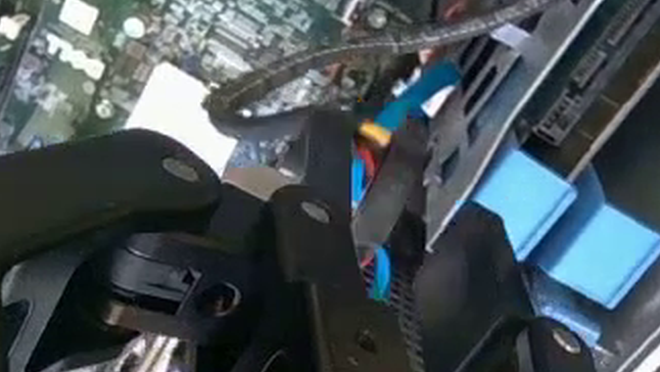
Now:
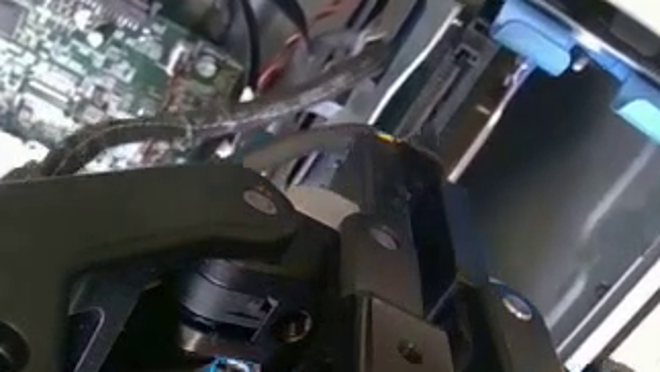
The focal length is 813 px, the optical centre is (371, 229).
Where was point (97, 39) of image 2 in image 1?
out of view
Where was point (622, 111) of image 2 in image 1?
out of view
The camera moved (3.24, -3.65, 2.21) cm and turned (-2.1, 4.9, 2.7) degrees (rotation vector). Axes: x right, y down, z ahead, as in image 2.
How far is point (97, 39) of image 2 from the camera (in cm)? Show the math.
Match in image 1: out of view, so can't triangulate
Estimated depth ~ 29.7 cm
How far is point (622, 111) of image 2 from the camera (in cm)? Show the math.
Match in image 1: out of view, so can't triangulate
Estimated depth ~ 16.8 cm
